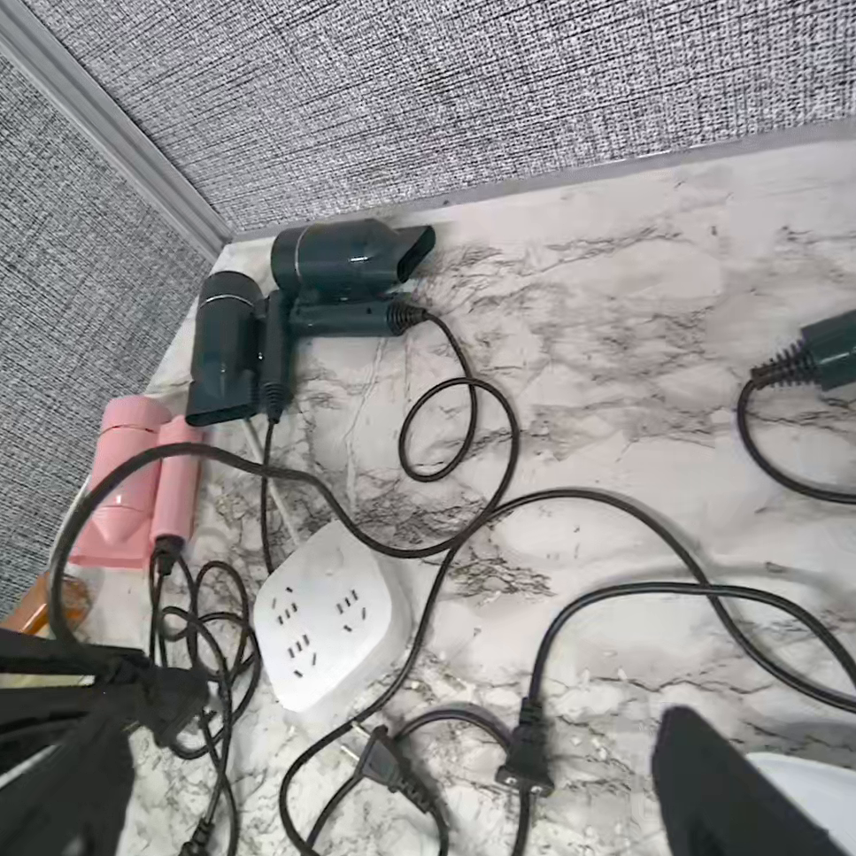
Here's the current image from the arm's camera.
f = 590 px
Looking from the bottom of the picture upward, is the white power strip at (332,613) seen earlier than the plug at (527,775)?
no
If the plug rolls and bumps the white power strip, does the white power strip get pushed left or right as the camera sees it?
left
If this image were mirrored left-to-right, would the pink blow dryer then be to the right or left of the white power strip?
right
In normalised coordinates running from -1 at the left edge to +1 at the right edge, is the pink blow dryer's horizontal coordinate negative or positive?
negative
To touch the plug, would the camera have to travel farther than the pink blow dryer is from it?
no
